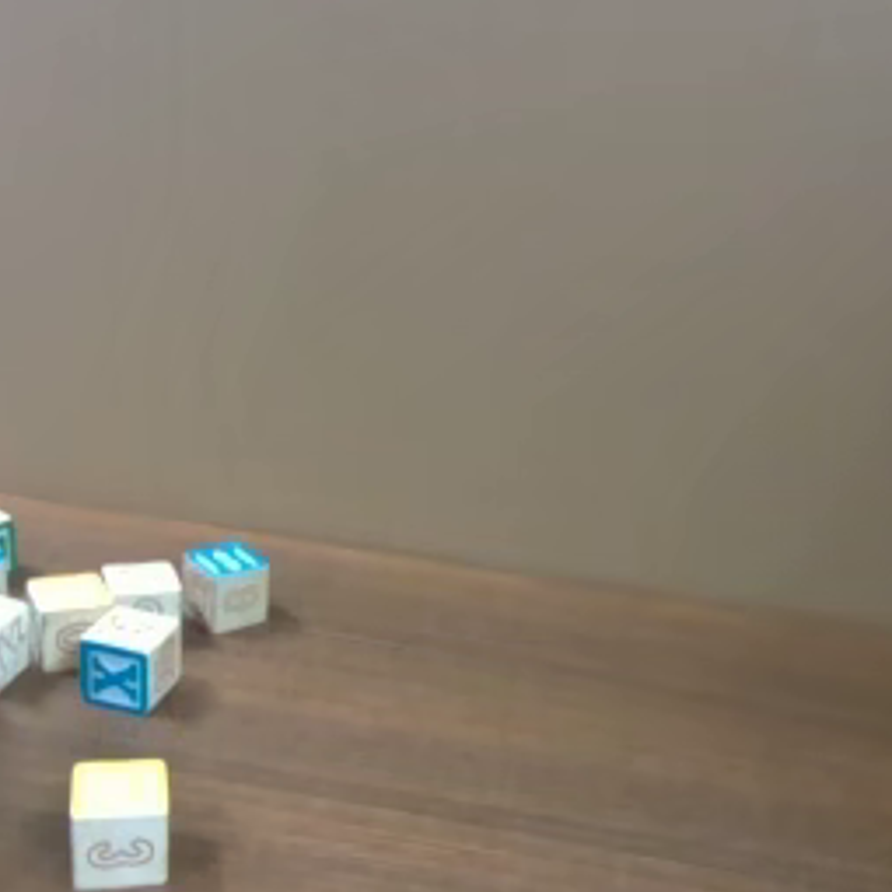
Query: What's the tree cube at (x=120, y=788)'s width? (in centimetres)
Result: 2.9 centimeters
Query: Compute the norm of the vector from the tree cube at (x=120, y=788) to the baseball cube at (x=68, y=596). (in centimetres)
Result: 14.3 centimeters
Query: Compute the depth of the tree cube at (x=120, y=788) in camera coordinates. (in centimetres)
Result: 36.7 centimeters
